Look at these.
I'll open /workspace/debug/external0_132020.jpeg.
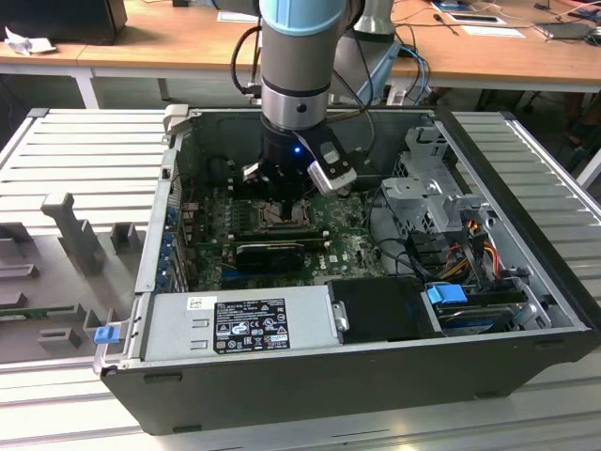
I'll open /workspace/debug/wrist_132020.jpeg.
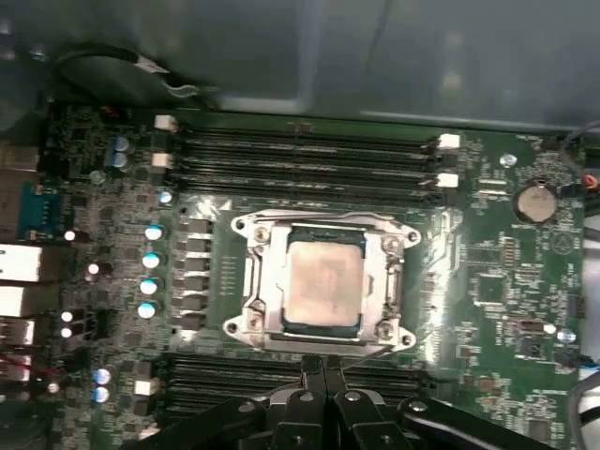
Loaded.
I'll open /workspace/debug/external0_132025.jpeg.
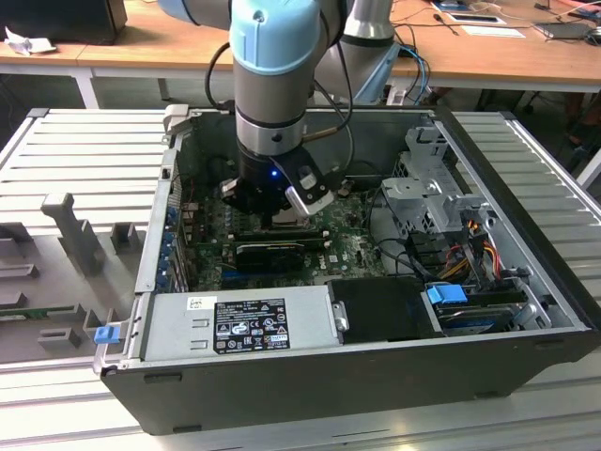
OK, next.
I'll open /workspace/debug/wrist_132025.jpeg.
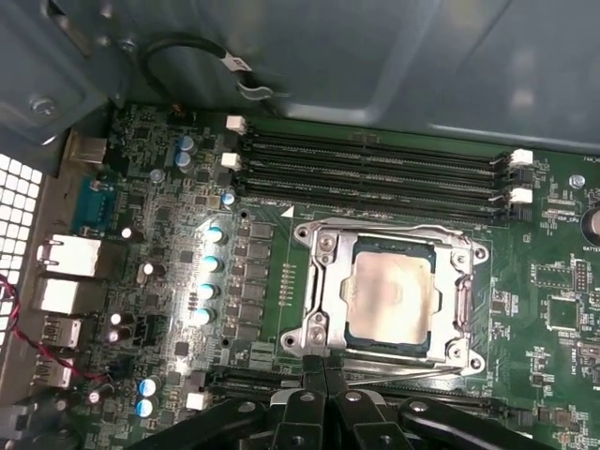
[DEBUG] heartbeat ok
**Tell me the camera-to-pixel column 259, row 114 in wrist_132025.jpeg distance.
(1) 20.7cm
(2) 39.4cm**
(1)

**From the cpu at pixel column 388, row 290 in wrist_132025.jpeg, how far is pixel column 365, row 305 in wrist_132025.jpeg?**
1.4cm

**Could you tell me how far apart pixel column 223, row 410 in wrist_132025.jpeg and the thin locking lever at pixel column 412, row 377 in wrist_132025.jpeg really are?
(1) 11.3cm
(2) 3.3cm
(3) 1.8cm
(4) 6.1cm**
(1)

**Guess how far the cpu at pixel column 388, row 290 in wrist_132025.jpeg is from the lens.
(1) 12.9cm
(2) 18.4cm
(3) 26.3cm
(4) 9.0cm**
(2)

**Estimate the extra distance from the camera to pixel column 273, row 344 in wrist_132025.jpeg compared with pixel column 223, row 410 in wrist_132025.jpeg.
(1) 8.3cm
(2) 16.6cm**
(1)

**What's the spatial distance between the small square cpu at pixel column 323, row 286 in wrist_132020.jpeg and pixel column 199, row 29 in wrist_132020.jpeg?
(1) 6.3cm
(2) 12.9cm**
(2)

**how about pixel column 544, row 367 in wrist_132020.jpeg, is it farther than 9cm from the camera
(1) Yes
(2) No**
(1)

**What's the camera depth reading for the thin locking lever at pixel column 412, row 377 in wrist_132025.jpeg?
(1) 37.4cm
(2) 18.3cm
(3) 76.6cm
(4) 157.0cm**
(2)

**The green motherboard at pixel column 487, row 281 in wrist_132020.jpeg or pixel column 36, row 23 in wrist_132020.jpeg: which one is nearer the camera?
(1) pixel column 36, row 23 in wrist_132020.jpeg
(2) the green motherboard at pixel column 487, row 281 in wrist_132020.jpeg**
(1)

